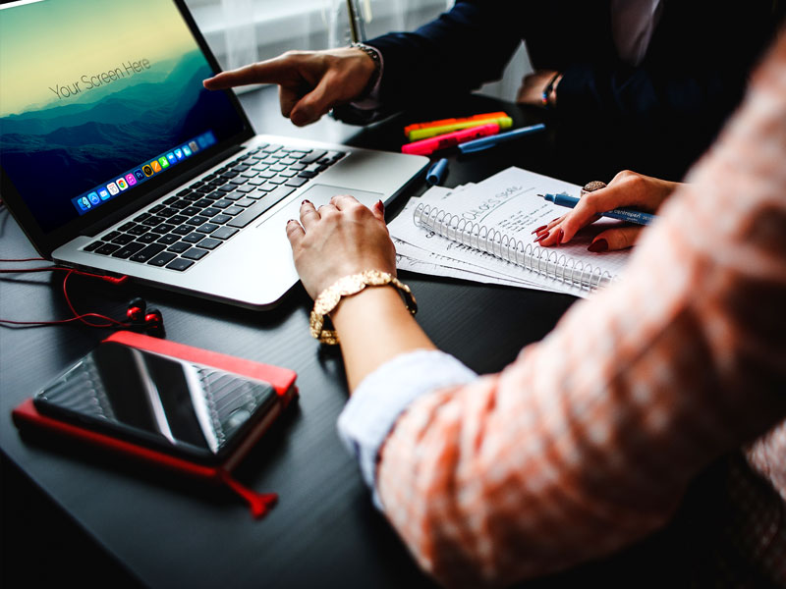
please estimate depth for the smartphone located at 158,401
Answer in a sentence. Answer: Looking through the camera, the smartphone located at 158,401 is about 39.7 centimetres away.
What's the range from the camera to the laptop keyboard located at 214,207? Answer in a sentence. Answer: The depth at the laptop keyboard located at 214,207 is 61.0 centimetres.
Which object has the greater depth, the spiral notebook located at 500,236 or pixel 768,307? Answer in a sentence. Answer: Ranking the spiral notebook located at 500,236 and pixel 768,307 by depth, the farther comes out as the spiral notebook located at 500,236.
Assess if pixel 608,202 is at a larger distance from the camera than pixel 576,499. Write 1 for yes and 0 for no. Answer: 1
